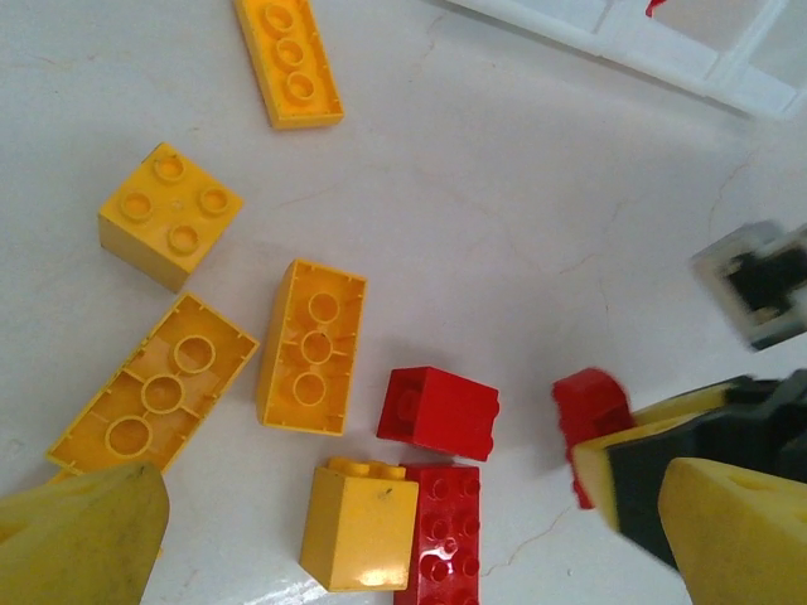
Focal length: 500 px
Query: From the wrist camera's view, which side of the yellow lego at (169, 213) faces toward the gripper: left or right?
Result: right
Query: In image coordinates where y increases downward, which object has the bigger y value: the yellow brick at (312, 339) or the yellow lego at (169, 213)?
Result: the yellow brick
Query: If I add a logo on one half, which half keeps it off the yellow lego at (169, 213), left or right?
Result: right
